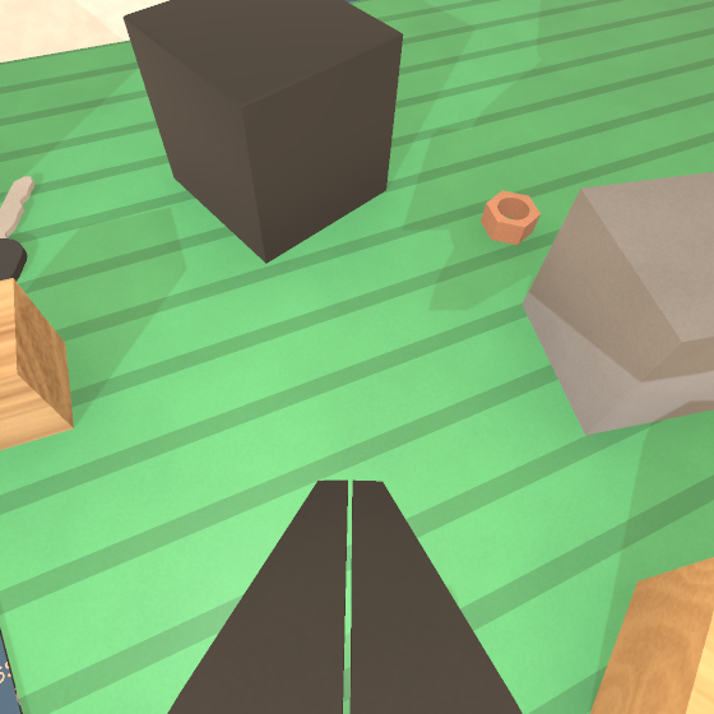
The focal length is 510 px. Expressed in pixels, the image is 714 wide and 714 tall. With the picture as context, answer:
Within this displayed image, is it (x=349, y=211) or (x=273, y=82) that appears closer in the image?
(x=273, y=82)

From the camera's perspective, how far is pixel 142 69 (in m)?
0.152

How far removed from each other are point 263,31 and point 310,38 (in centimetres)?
1.3

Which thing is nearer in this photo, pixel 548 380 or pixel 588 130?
pixel 548 380

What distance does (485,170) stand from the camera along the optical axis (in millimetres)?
197

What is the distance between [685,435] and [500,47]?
0.202m

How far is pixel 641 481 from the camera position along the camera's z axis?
0.133 m

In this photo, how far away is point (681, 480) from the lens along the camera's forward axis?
134mm

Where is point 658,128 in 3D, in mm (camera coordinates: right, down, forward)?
(127, -97, 217)

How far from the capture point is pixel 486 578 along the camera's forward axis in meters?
0.119

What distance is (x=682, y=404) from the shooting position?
0.135 metres

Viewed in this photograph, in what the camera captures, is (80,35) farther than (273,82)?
Yes

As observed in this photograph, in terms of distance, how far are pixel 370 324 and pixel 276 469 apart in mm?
53

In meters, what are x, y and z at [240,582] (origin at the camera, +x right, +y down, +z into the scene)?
(-0.027, 0.051, 0.117)

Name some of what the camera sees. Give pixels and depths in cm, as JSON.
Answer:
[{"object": "key", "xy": [8, 226], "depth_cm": 16.9}, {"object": "nut", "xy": [511, 209], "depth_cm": 18.1}, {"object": "cube", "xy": [631, 302], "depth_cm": 11.3}]

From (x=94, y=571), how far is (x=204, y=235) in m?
0.107

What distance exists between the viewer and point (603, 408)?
0.424ft

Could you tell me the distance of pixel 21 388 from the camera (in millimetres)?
115
